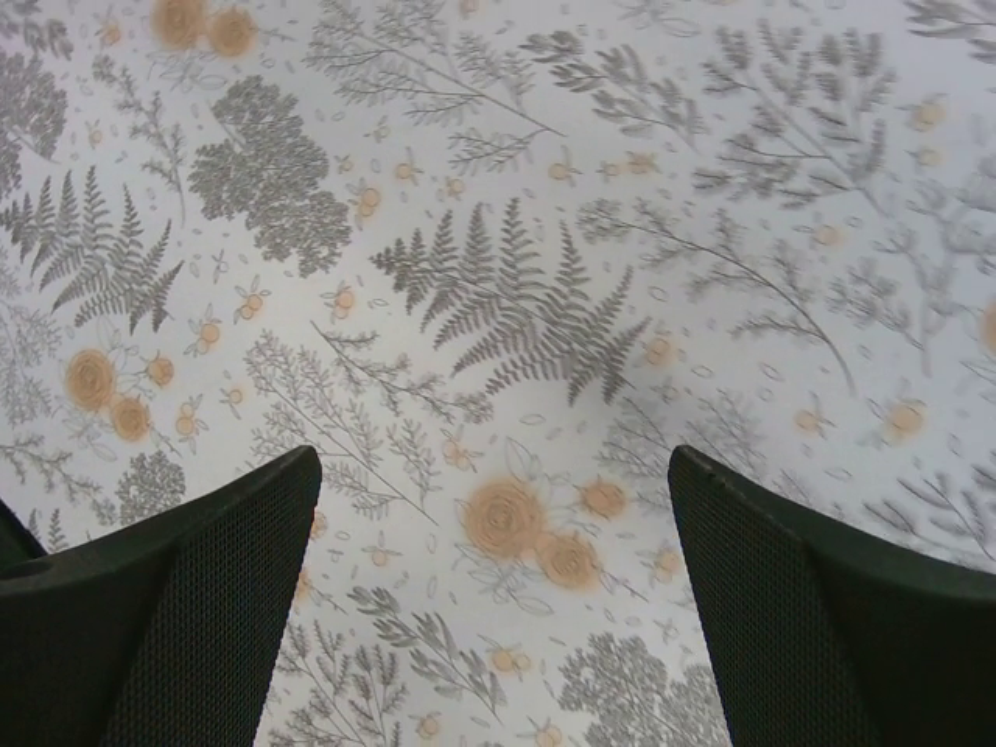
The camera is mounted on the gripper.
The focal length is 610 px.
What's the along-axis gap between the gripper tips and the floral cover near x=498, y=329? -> Around 15.3 cm to go.
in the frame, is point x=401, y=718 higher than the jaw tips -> No.
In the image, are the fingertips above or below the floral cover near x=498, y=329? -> In the image, the fingertips are below the floral cover near x=498, y=329.
